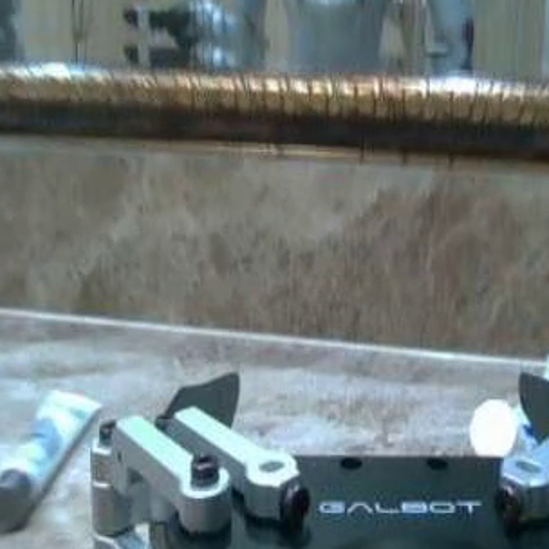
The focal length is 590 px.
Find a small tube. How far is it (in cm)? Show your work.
Position in the image: (38, 455)
Edges: (18, 448), (58, 473)
Apparent span = √((58 − 18)² + (473 − 448)²) = 47 px
Physical span ≈ 2.7 cm
Depth = focal length × physical span / apparent span = 590 × 2.7 / 47 = 33.9 cm
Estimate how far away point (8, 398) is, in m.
0.435
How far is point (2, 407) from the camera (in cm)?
42.5
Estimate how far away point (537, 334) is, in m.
0.502
